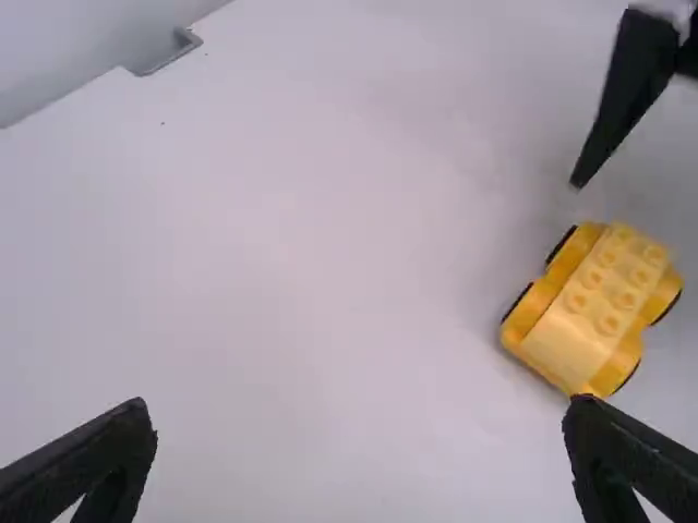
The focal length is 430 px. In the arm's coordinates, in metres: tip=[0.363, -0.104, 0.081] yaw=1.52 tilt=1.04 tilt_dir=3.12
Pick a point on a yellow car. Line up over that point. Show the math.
Yellow car: pixel (609, 283)
Where the gripper would land: (375, 483)
Offset right in the image ≈ 0.113 m
Offset up in the image ≈ 0.079 m
Image right, in the arm's axes = (cos(yaw), sin(yaw)) = (cos(1.52), sin(1.52)) = (0.051, 0.999)
Image up, in the arm's axes = (-sin(yaw), cos(yaw)) = (-0.999, 0.051)
Move = offset right * image right + offset up * image up = 0.113 * (0.051, 0.999) + 0.079 * (-0.999, 0.051) = (-0.073, 0.117) m
Target = tip + move = (0.363, -0.104) + (-0.073, 0.117) = (0.290, 0.013) m
Distance to move = sqrt((-0.073)^2 + 0.117^2) = 0.138 m
Lined up before the move (within 0.02 m)? 0.138 >= 0.02, so no
